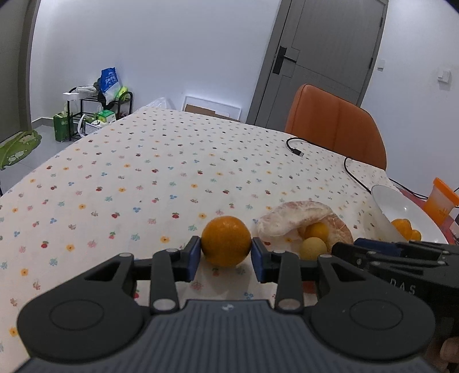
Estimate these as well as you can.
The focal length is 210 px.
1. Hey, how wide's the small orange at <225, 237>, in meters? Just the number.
0.034
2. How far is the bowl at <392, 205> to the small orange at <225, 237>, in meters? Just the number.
0.344
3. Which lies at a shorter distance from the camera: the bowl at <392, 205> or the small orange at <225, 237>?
small orange
